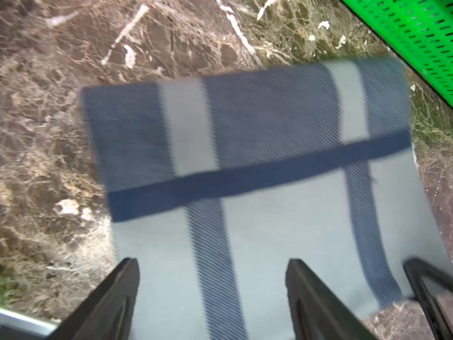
the green basket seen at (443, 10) z distance from camera: 0.159m.
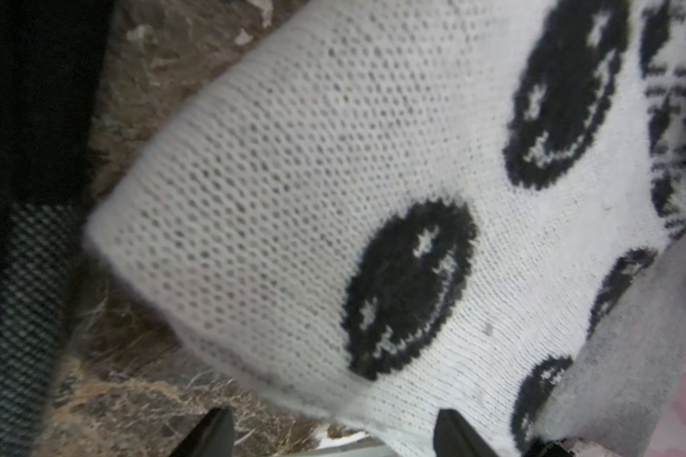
the white knit cloth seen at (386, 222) z distance from camera: 0.094m.
